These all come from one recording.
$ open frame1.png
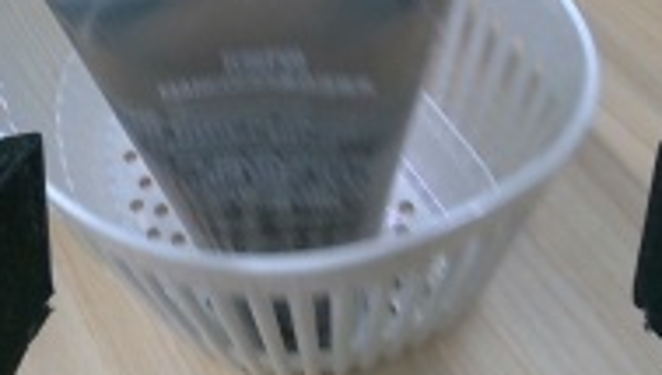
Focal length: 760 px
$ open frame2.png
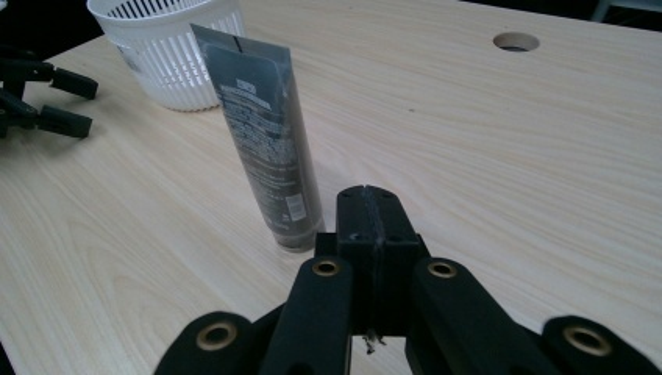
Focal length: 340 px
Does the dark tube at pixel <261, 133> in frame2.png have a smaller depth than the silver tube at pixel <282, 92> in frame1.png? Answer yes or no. No
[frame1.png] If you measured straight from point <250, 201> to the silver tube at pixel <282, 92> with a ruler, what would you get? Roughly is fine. Roughly 32 mm
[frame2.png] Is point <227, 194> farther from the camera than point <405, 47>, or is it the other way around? Point <405, 47>
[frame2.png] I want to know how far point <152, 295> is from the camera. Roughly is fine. Roughly 226 mm
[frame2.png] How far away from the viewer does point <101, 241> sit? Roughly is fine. Roughly 263 mm
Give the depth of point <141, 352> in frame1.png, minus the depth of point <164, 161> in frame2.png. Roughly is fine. -90 mm
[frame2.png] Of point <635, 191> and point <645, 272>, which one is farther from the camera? Point <635, 191>
